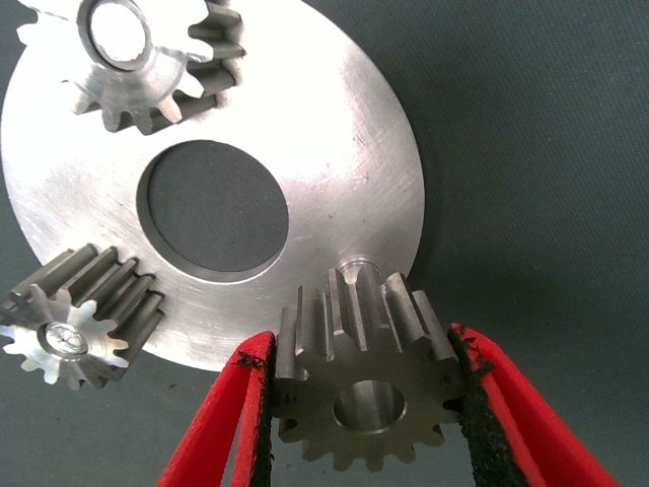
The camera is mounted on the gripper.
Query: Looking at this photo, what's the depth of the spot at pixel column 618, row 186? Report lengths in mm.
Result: 125 millimetres
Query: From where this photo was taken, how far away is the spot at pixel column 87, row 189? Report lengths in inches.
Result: 4.9 inches
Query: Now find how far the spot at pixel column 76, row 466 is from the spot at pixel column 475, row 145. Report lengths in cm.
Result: 23.9 centimetres
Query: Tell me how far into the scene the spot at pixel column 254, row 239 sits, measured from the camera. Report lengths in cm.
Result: 13.6 centimetres
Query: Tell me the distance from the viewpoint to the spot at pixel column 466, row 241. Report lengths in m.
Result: 0.133 metres
